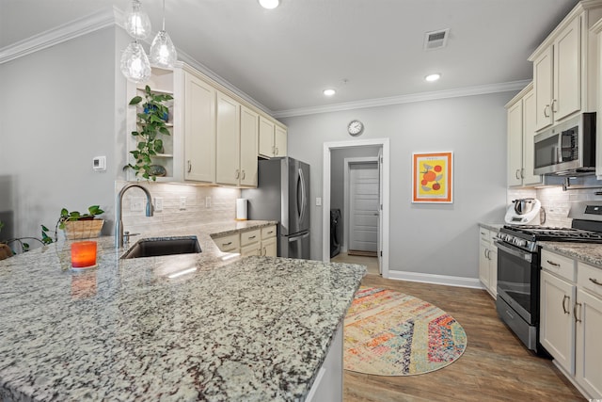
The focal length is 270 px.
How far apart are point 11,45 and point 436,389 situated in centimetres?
439

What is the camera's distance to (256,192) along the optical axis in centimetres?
356

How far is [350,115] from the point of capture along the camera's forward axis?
13.2 feet

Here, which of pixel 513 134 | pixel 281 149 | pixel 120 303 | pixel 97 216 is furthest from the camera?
pixel 281 149

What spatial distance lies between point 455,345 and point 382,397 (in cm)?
89

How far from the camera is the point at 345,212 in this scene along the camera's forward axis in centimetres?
595

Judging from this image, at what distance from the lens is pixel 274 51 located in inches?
103

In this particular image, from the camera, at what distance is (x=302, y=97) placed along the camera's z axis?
3.79 m

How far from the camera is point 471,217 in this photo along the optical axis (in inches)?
136

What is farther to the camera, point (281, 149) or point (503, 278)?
point (281, 149)

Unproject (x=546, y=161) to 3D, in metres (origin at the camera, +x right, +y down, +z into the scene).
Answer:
(2.08, -0.34, 2.28)

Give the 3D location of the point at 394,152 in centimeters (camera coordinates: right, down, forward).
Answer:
(132, -69, 380)

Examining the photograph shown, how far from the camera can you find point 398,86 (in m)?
3.40

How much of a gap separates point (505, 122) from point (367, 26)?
7.55 ft

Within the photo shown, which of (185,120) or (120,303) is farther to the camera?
(185,120)

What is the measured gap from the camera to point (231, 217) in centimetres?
357

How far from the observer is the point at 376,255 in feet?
18.3

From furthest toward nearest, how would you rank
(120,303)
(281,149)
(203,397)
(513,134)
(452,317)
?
(281,149), (513,134), (452,317), (120,303), (203,397)

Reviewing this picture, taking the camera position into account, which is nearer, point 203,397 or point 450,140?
point 203,397

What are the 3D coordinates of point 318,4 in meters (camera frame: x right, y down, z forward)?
(0.13, -1.46, 1.99)

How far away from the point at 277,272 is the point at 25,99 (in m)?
3.06

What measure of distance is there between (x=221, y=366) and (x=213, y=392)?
55 millimetres

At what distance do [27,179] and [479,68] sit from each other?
4.62 meters
